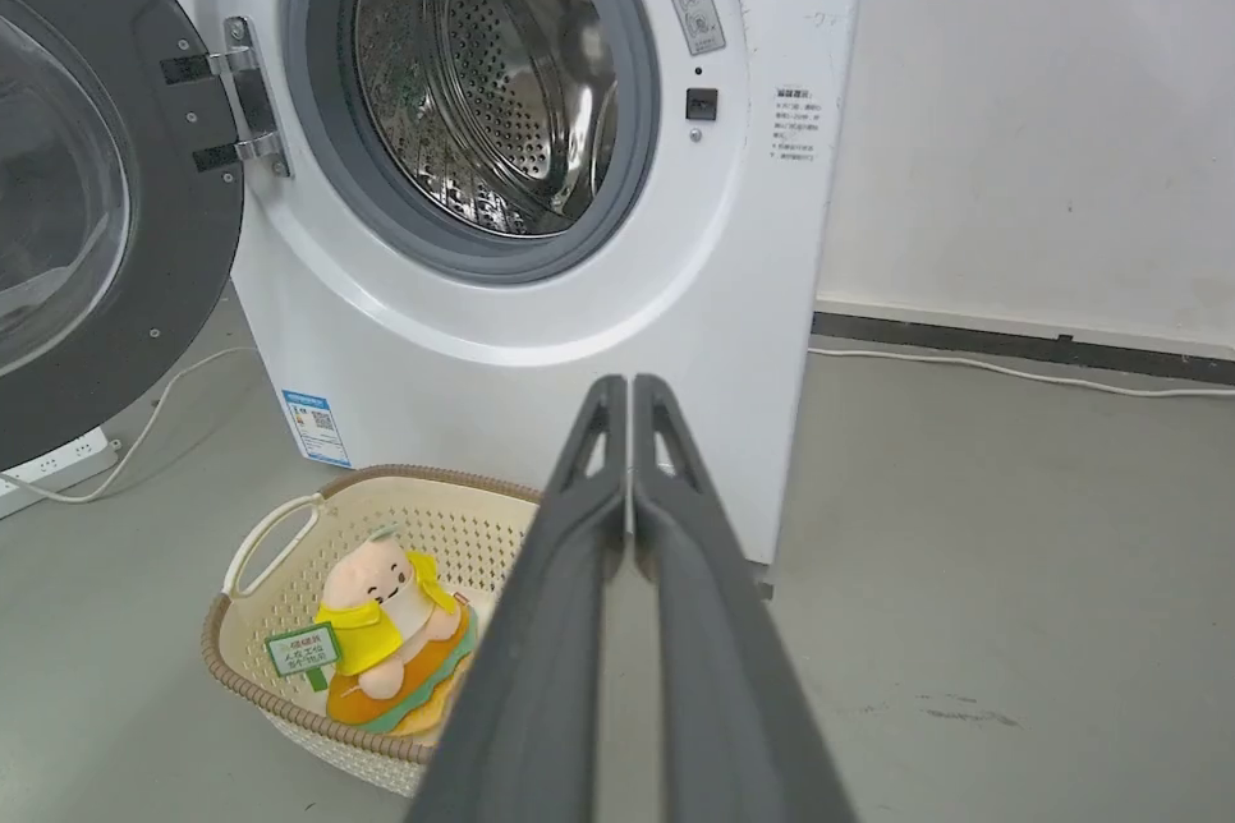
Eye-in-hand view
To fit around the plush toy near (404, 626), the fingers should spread 13.1 cm.
